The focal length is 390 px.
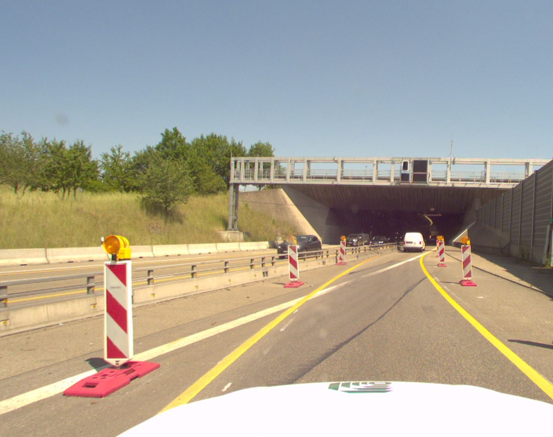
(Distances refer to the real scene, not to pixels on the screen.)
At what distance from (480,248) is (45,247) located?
34.5m

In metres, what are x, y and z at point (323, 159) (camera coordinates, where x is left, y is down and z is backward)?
(-5.02, -5.87, -39.58)

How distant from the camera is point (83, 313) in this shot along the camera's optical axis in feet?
26.7

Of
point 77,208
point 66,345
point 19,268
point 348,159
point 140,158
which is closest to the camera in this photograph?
point 66,345

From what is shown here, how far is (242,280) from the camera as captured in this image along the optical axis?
42.3 feet

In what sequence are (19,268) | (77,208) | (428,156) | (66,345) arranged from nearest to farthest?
(66,345)
(19,268)
(77,208)
(428,156)

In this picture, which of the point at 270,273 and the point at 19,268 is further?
the point at 19,268

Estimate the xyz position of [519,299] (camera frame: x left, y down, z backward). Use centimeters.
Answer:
(-575, 189, -821)

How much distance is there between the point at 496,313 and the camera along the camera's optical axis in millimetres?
6849

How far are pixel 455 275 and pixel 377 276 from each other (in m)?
2.96

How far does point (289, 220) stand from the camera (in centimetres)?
5873

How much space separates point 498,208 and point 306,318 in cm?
3418

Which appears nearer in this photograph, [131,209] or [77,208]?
[77,208]

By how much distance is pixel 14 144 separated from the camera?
108 ft

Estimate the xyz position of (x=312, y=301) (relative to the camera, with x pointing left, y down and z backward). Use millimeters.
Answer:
(-879, 1908, -8988)

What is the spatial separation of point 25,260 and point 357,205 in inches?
1810

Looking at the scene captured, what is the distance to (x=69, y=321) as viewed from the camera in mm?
7819

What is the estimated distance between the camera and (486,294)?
29.8 feet

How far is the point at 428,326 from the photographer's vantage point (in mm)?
6145

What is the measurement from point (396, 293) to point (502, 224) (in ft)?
89.0

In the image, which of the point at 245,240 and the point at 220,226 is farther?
the point at 220,226

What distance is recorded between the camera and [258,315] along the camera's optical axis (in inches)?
299

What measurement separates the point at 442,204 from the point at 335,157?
25005 millimetres
